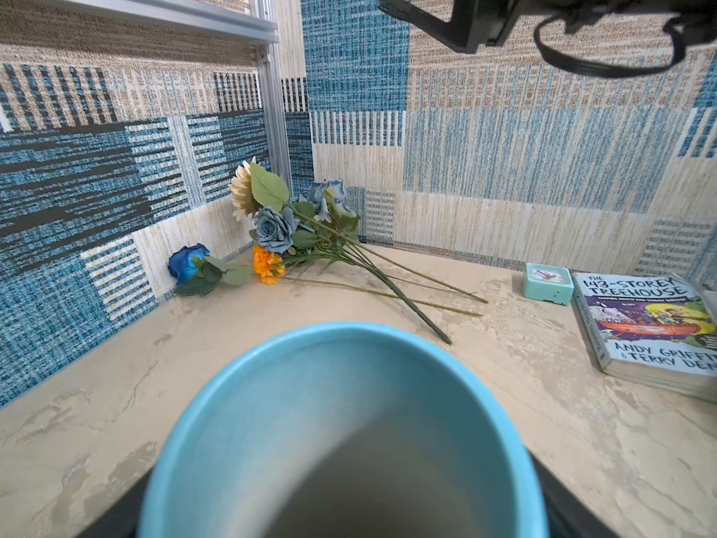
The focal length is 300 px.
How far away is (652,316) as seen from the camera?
1.316 feet

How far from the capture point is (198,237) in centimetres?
55.6

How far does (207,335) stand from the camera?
411 millimetres

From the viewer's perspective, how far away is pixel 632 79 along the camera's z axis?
1.415 feet

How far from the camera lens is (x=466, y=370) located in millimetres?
78

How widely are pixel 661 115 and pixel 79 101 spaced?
784 mm

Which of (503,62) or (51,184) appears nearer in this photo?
(51,184)

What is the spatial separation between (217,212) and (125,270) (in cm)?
19.1

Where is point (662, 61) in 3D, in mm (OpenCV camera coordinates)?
(408, -261, 413)

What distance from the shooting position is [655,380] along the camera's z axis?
33.8cm

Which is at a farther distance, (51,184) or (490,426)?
(51,184)

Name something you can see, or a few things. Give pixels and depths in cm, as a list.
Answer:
- loose flowers (307, 228): 53.1 cm
- orange bloom (267, 265): 51.0 cm
- blue rose (188, 263): 49.4 cm
- cream sunflower (241, 190): 50.4 cm

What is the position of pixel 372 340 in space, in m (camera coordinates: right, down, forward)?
(0.004, 0.020, 0.090)

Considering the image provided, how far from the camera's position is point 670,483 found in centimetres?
26.2

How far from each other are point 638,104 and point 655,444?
1.380 feet

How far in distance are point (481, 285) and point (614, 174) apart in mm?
261

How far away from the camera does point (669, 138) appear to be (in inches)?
17.52

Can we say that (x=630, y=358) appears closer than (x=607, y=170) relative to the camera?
Yes
